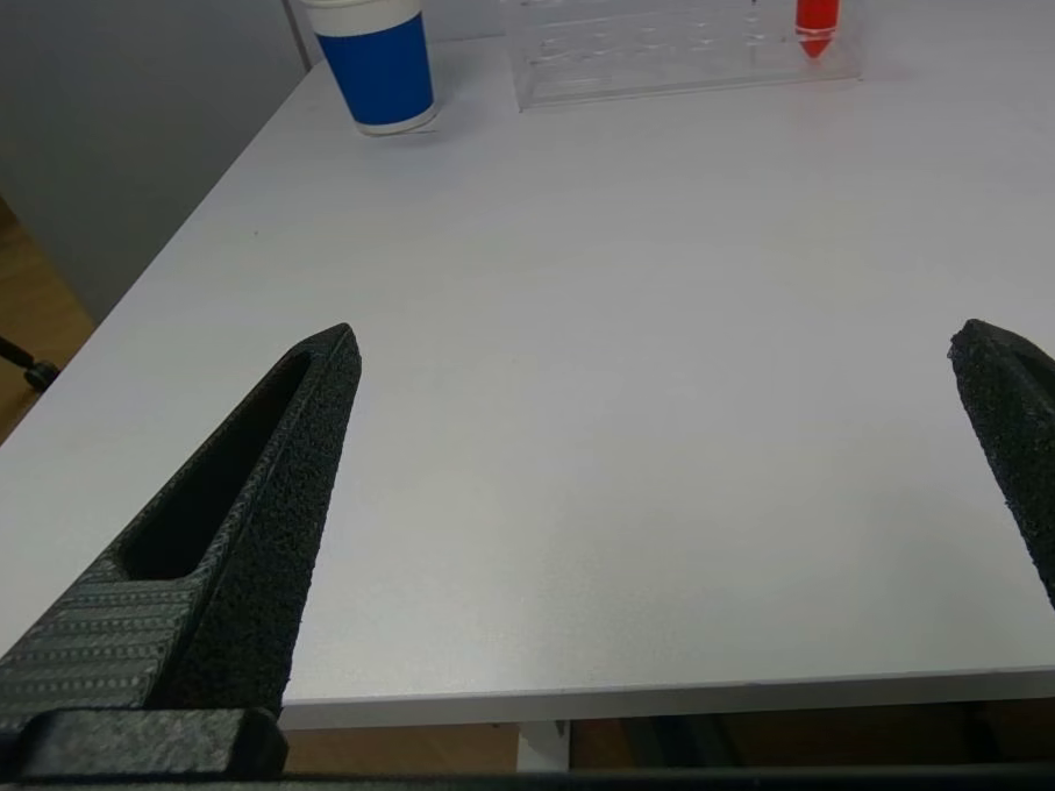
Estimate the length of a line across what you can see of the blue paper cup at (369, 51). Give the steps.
Actual size ≈ 6.4 cm
Endpoints: (326, 58), (425, 44)
Size in the image = √((425 − 326)² + (58 − 44)²) = 100 px
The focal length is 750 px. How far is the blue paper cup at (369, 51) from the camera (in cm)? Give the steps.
Depth = focal length × actual size ÷ size in the image = 750 × 6.4 ÷ 100 = 48.0 cm
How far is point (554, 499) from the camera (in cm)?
26.6
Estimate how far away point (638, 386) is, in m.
0.303
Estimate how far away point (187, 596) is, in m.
0.071
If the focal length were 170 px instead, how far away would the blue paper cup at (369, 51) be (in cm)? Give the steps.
Depth = focal length × actual size ÷ size in the image = 170 × 6.4 ÷ 100 = 10.9 cm
